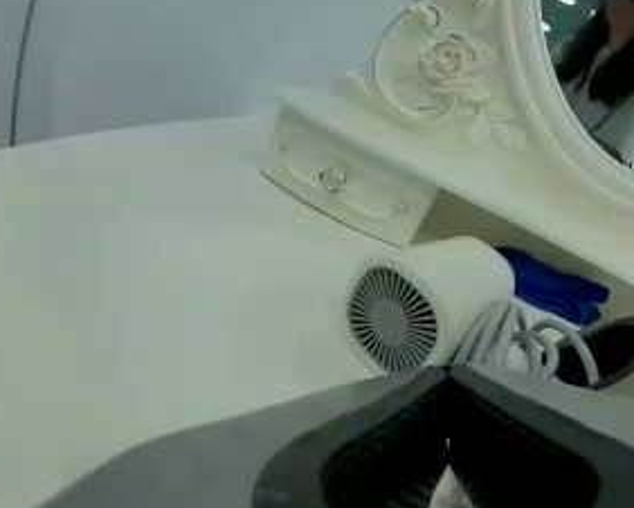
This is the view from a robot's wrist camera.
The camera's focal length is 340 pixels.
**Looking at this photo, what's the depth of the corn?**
I don't see the corn anywhere in the frame.

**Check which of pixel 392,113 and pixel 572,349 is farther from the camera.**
pixel 392,113

